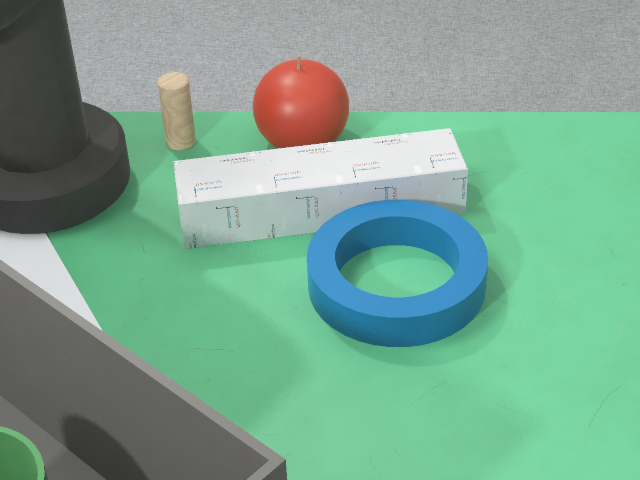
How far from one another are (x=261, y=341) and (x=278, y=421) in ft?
0.211

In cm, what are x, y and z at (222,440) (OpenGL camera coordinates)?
(-4.2, -8.6, -52.2)

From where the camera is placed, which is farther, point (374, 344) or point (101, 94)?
point (101, 94)

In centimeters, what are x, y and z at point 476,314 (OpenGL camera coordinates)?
(9.5, -4.5, -73.8)

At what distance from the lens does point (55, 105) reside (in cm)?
78.1

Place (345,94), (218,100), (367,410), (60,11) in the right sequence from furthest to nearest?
(218,100), (345,94), (60,11), (367,410)

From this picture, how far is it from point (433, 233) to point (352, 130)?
14.9cm

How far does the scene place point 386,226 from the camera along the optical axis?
780mm

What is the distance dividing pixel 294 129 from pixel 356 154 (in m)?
0.054

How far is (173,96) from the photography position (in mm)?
848

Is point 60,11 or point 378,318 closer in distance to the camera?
point 378,318

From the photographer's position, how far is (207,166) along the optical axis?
2.619 ft

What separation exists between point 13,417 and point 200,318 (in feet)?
0.417

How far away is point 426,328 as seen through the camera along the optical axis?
2.335 ft

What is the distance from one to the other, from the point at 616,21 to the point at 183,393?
2.041 m

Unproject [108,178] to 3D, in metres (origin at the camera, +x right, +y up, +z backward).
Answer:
(-0.141, 0.041, -0.812)

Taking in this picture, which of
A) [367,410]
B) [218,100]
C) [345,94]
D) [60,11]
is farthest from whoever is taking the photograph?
[218,100]

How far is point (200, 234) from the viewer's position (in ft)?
2.584

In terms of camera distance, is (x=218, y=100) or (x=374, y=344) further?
(x=218, y=100)

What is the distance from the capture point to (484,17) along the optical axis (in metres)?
2.433

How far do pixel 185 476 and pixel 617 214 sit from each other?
37.4 cm

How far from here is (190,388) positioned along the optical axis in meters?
0.699

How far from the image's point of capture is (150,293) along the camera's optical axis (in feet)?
2.501
